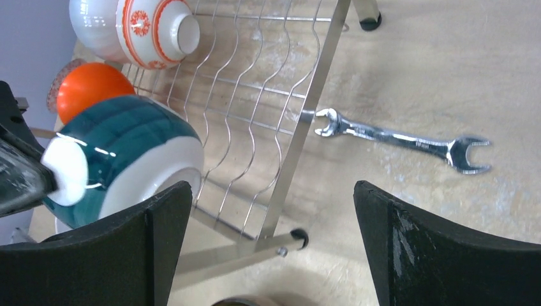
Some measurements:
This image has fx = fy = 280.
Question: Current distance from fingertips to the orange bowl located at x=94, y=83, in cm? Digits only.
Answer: 30.5

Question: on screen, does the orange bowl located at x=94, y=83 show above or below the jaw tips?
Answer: Above.

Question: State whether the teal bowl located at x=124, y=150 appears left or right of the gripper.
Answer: left

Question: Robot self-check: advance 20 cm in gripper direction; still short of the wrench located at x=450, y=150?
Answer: Nope.

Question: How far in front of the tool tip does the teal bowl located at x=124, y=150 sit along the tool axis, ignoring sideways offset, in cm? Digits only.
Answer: 2.7

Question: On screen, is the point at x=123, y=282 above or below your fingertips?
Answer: Below.

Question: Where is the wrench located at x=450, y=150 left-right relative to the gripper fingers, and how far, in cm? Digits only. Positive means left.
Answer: -16.5

